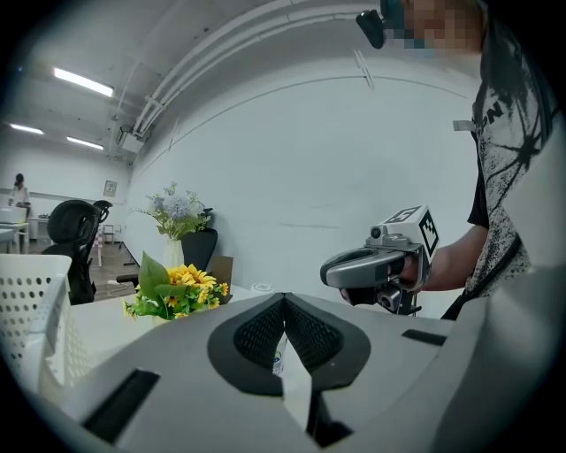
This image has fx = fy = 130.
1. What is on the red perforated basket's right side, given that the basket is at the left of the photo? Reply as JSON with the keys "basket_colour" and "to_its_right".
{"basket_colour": "white, not red", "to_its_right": "yellow flowers with green leaves"}
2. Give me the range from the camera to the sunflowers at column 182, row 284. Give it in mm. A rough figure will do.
210
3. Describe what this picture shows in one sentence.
A gripper's-eye view of a white-walled room shows flowers and a white basket on the left, black office chairs behind them, and a person in a patterned shirt on the right with another gripper device.
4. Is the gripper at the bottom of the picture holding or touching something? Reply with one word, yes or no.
Yes
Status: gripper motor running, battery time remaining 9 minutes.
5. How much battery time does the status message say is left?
The status message says 9 minutes of battery time are left.
